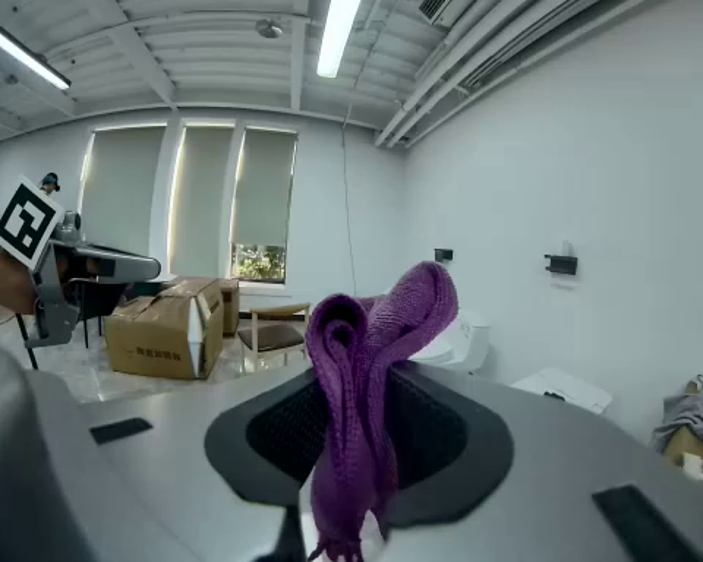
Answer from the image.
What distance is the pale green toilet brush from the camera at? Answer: This image doesn't seem to have a pale green toilet brush in it.
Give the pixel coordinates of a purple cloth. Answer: column 365, row 369
